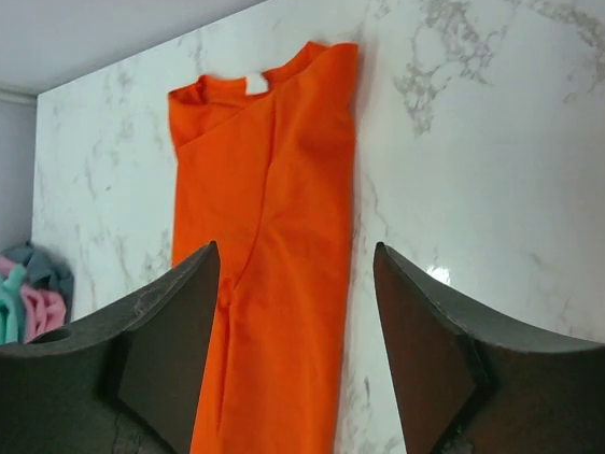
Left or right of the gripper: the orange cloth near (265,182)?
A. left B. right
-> A. left
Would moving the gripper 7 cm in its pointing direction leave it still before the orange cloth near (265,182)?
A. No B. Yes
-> B. Yes
